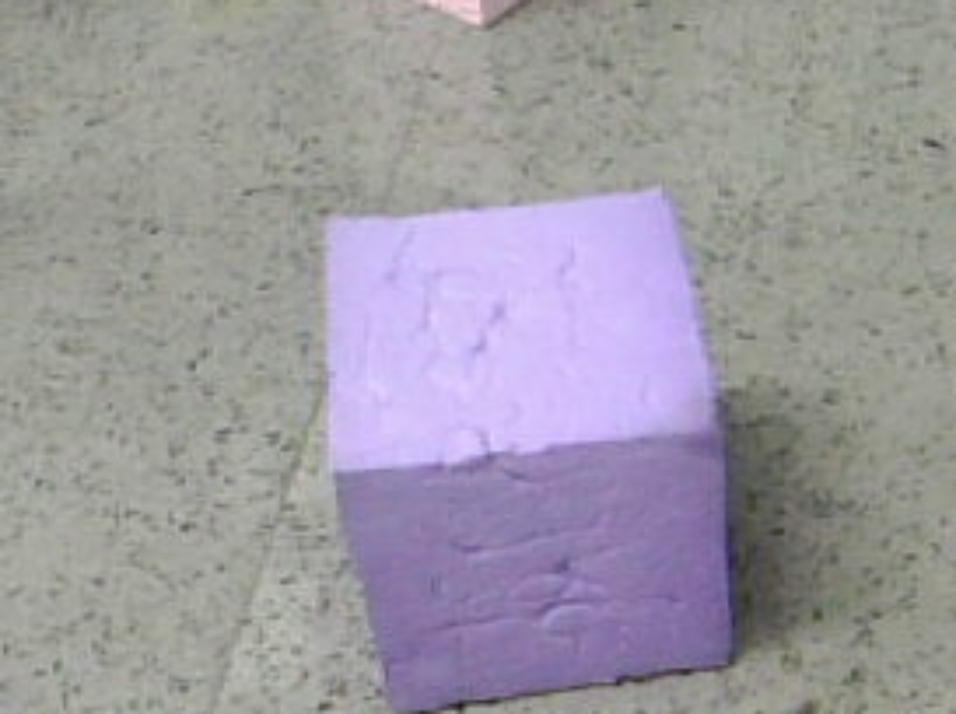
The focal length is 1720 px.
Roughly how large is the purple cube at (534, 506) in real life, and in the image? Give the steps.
True size ≈ 8.1 cm
Endpoints: (495, 212), (558, 687)
Size in pixels = √((558 - 495)² + (687 - 212)²) = 479 px
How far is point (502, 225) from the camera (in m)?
0.289
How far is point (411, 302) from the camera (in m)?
0.276
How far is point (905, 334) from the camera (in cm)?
35.5
